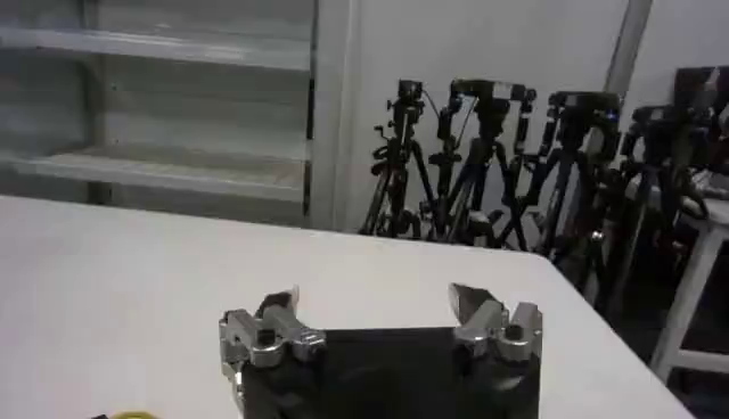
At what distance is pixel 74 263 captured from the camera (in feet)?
1.530

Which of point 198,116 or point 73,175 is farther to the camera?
point 198,116

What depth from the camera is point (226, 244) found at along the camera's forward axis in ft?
1.834

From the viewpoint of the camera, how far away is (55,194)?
52.53 inches

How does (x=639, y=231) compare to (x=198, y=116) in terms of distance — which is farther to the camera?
(x=198, y=116)

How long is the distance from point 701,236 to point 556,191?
16.84 inches

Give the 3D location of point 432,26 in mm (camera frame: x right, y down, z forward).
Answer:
(244, -734, 1453)

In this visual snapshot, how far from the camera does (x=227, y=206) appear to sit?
1472 millimetres

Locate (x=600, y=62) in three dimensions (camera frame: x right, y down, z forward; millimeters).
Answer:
(912, -608, 1469)

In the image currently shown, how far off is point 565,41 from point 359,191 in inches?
39.40

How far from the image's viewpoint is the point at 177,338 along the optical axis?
1.154 ft

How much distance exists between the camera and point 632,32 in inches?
55.56

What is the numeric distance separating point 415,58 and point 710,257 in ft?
3.856

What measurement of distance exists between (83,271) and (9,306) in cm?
8.1

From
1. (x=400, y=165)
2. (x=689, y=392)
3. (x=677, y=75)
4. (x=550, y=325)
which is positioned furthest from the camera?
(x=677, y=75)

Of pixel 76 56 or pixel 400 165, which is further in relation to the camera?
pixel 76 56

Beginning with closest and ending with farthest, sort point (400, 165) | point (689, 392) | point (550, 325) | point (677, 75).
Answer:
1. point (550, 325)
2. point (400, 165)
3. point (689, 392)
4. point (677, 75)

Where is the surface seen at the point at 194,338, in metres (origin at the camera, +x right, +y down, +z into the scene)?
(-0.165, 0.115, 0.354)

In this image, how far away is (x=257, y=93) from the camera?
4.506 ft

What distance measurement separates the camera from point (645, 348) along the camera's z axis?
130.3cm

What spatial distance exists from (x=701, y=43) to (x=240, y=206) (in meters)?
1.866

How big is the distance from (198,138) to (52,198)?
1.791ft

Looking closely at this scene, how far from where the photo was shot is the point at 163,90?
54.86 inches
